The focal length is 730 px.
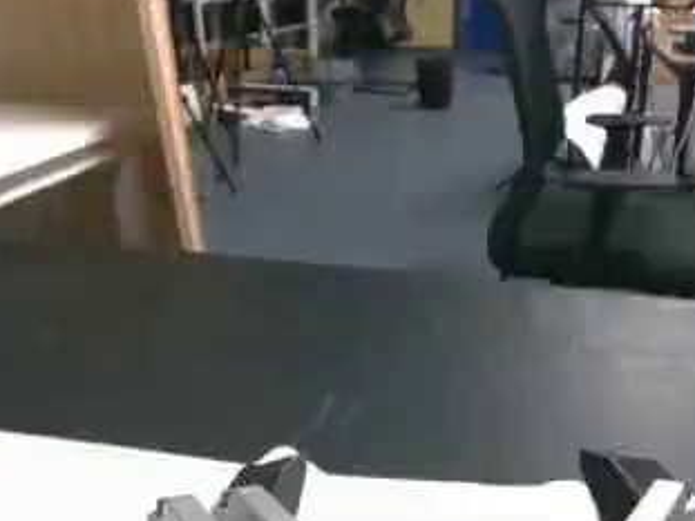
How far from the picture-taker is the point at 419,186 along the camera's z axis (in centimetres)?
367.0

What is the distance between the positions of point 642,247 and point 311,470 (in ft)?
4.365

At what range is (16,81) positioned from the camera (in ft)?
5.191

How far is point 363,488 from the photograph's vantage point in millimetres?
360

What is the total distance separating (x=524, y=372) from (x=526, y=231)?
1179mm

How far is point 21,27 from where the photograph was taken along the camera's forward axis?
1.546 m

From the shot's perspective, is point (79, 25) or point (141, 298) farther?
point (79, 25)

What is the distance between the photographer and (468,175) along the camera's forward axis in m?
3.822

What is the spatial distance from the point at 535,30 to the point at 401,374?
1.368m

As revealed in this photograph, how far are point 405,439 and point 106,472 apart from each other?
158 mm

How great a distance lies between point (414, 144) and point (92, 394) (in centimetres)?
406.8

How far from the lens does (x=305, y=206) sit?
3422 millimetres

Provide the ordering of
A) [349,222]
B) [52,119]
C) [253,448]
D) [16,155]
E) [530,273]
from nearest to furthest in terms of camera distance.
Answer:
[253,448] < [16,155] < [52,119] < [530,273] < [349,222]

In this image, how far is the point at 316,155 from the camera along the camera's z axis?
4253mm

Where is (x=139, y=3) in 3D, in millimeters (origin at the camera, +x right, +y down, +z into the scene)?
(-292, -364, 1078)

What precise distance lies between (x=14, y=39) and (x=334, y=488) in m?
1.477

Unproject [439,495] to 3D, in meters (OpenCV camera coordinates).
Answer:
(0.045, 0.115, 0.350)

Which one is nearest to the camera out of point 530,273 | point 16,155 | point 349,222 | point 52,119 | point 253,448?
point 253,448

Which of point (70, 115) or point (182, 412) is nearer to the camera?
point (182, 412)

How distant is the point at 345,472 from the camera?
373 mm

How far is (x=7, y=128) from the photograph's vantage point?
125.7 centimetres

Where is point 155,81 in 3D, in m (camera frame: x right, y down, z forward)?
(-0.285, -0.267, 1.133)

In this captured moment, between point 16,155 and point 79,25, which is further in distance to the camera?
point 79,25
